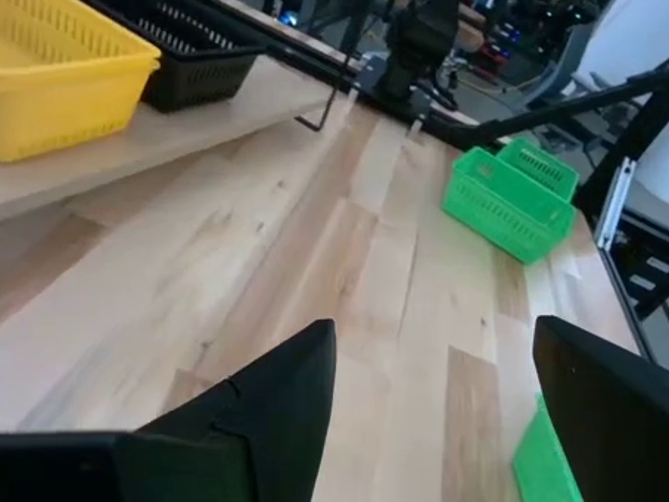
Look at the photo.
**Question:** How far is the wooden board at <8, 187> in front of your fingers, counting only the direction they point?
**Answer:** 6.3 inches

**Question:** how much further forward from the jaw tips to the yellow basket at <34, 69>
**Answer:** 6.4 inches

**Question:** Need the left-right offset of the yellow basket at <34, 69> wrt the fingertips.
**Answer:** left by 7.6 inches

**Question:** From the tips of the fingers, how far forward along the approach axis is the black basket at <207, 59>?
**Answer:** 12.4 inches

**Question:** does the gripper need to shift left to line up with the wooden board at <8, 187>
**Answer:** yep

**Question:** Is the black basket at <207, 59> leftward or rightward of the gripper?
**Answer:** left

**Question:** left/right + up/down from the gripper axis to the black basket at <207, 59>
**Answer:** left by 6.3 inches, up by 2.9 inches

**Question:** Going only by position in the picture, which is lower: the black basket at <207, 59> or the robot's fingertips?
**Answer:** the robot's fingertips

